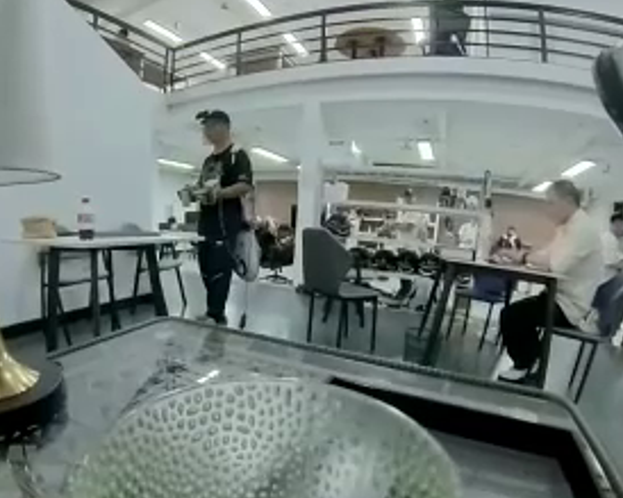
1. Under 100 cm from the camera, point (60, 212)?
no
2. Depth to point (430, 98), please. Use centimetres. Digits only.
384.2
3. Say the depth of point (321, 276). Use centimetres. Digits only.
228.6
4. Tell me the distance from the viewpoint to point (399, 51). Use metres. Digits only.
4.466
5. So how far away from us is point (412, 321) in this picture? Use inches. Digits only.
131.6
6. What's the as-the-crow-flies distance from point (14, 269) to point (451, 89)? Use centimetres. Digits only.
440.5
